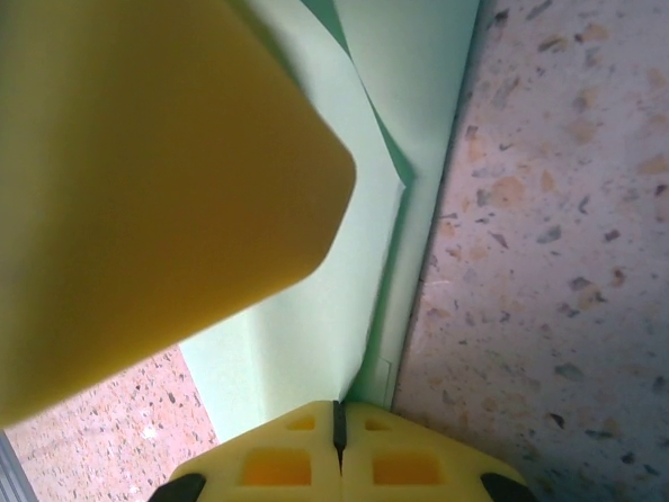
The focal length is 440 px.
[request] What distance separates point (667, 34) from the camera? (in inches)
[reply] 2.1 inches
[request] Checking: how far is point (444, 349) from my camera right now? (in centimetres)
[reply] 7.7 centimetres
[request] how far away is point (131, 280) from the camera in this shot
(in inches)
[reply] 1.2 inches
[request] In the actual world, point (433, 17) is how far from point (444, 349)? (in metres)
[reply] 0.055 metres
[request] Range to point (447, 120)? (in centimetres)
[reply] 7.1 centimetres
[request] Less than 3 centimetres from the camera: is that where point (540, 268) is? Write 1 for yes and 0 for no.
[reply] 0
